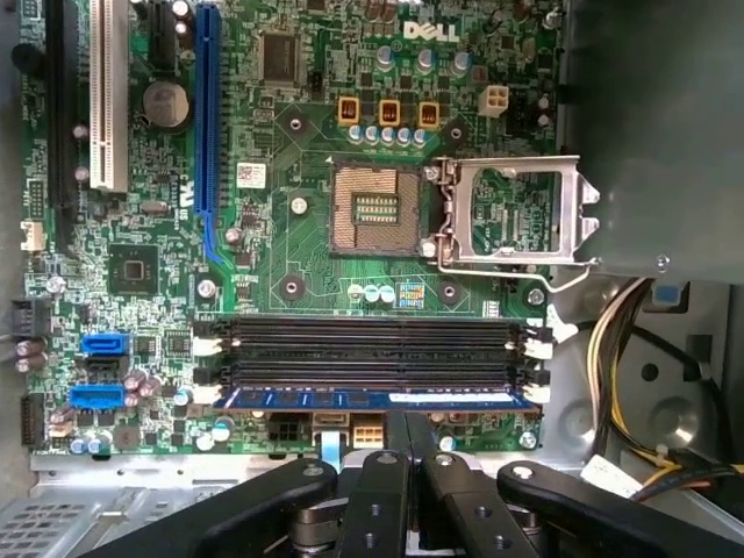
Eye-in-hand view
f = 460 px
<question>Can you confirm whether the open processor socket is narrower than 20 millimeters?</question>
<answer>no</answer>
<question>In image coordinates, must the open processor socket move up or down to reach the ram?</question>
<answer>down</answer>
